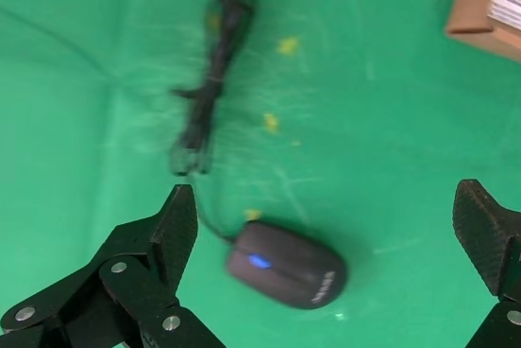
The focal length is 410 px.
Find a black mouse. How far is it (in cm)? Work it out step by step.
Location: (279, 262)
Opposite edges: (234, 246), (342, 289)
Size in pixels = sqrt((342 - 234)^2 + (289 - 246)^2) = 116 px
Physical size ≈ 10.0 cm
Depth = focal length * physical size / size in pixels = 410 * 10.0 / 116 = 35.3 cm
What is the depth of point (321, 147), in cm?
34.4
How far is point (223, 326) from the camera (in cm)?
36.5
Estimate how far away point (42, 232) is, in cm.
30.5
